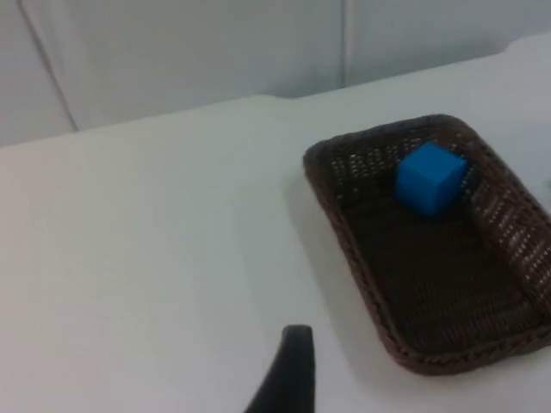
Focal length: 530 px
Guess how far pixel (x=55, y=257) is from the lens. (Unit: mm)
roughly 582mm

Checking: how far is pixel (x=504, y=245) from pixel (x=55, y=257), in mm?
roughly 471mm

Compute the depth of pixel (x=106, y=147) in camera coordinates. (Unit: mm)
roughly 715mm

Of pixel (x=113, y=188) and pixel (x=504, y=245), which sits deeper in the scene?
pixel (x=113, y=188)

Compute the depth of pixel (x=481, y=315) in camera coordinates. (Unit: mm)
roughly 485mm

Estimate the distance between the camera and pixel (x=456, y=249). (Unit: mm)
roughly 539mm

